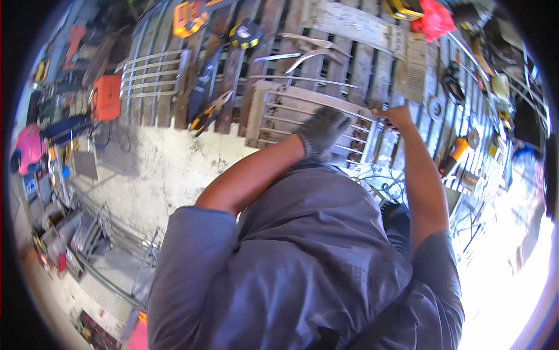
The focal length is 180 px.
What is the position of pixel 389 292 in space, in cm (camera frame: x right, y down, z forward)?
(14.0, 14.9, 17.1)

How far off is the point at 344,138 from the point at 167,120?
58.4 centimetres

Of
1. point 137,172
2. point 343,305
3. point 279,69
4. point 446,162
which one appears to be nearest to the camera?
point 343,305

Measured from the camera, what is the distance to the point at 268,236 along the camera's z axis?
28.4 cm

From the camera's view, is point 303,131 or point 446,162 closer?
point 303,131

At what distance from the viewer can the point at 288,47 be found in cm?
40.8

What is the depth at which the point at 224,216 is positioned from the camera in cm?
26.9

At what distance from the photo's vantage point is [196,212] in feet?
0.841

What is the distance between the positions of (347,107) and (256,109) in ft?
0.886

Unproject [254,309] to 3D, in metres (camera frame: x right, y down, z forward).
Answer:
(-0.031, 0.137, 0.151)

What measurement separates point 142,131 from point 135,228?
143.8cm

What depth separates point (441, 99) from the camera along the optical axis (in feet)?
1.460

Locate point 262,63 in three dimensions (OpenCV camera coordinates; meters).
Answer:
(-0.062, -0.331, 0.437)

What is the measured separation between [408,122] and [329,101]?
0.239 meters

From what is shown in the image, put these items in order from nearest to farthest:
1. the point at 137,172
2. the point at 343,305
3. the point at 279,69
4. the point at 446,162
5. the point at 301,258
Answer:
the point at 343,305
the point at 301,258
the point at 279,69
the point at 446,162
the point at 137,172

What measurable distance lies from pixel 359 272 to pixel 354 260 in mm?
23

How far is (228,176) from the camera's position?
0.346 metres

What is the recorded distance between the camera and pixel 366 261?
0.220 m

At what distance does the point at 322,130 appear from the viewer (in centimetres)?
44.4

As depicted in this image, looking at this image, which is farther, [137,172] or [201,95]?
[137,172]

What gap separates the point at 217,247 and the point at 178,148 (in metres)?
1.519

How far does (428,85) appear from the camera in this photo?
16.64 inches
